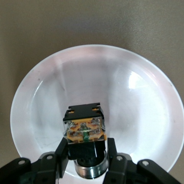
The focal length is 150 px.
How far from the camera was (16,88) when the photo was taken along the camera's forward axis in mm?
174

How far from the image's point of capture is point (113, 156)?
0.119m

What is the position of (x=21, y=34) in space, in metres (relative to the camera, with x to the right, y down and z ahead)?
(-0.072, -0.060, 0.155)

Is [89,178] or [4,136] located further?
[4,136]

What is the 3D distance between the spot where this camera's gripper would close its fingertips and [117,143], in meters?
0.036

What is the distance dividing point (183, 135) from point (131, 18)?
13.0cm

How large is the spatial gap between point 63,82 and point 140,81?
0.081m

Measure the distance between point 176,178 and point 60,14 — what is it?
0.784 feet

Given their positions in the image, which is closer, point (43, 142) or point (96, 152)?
point (96, 152)

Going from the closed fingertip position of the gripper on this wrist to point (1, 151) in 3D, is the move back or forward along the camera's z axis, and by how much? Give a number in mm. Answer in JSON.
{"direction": "forward", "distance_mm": 38}

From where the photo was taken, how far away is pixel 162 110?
0.511ft

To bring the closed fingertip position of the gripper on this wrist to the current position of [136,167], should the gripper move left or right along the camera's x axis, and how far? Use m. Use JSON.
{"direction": "right", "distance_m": 0.036}

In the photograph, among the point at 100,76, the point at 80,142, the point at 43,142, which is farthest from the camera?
the point at 43,142

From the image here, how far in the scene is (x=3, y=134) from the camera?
194 millimetres

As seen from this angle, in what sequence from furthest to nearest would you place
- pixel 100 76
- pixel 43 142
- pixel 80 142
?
pixel 43 142 → pixel 100 76 → pixel 80 142

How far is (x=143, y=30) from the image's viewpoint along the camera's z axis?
0.142 metres

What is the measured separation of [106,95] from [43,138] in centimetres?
9.5

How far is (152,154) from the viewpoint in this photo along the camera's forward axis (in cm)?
17.2

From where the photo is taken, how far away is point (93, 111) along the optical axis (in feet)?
0.457

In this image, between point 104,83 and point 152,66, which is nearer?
point 152,66

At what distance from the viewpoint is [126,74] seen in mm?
151

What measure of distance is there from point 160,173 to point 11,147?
0.184 m

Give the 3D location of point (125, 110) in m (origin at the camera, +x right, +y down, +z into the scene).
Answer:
(0.038, 0.021, 0.164)

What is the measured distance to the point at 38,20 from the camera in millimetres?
150

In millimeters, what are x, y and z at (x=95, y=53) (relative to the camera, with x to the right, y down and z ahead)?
(3, -38, 143)

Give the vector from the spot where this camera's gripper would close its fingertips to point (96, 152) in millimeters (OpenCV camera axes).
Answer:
(7, -6, -30)

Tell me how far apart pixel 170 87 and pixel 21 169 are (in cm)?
14.2
